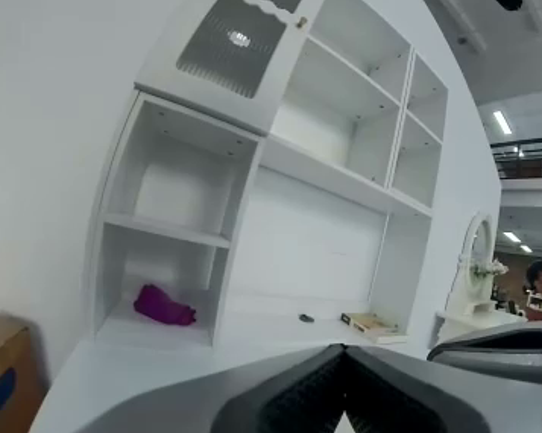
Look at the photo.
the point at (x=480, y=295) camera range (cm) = 125
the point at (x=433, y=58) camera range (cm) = 106
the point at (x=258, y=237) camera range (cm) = 76
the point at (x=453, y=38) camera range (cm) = 294
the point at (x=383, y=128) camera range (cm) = 71
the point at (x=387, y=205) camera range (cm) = 78
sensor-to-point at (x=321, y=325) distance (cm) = 74
